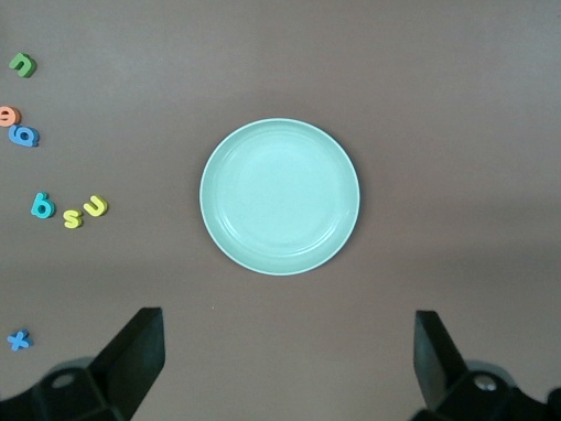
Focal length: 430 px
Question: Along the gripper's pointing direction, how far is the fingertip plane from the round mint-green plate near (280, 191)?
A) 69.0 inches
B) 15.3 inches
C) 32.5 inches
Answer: B)

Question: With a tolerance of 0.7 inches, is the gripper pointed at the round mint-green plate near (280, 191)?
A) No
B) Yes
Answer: A)

